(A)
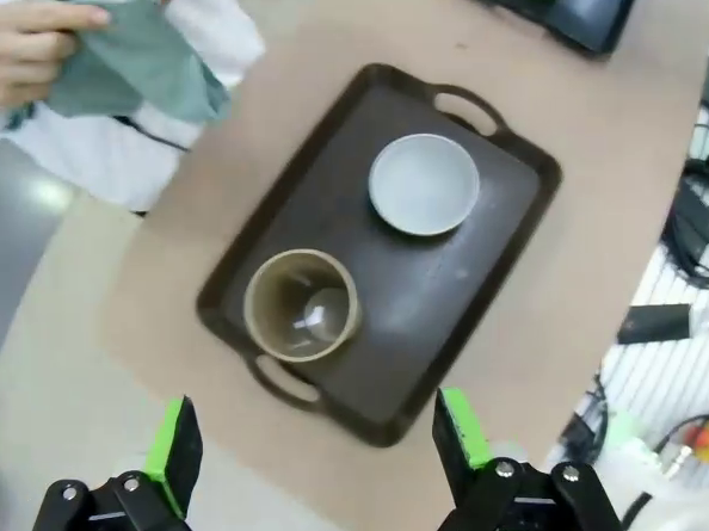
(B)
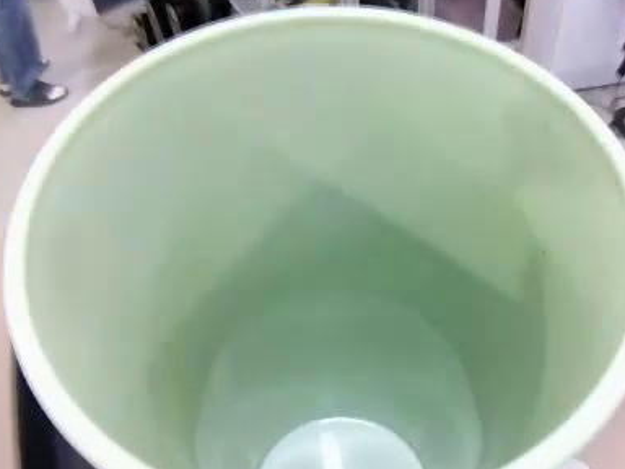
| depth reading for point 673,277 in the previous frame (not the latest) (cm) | 58.8 |
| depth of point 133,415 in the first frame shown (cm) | 133.3 |
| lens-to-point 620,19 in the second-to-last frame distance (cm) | 50.8 |
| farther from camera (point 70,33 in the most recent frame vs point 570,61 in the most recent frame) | point 70,33 in the most recent frame |
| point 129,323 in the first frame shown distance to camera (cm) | 52.5 |
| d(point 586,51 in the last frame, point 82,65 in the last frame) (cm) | 208.8 |
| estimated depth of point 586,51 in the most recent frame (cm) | 184.3 |
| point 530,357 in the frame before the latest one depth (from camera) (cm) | 46.5 |
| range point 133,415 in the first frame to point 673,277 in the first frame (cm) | 160.1 |
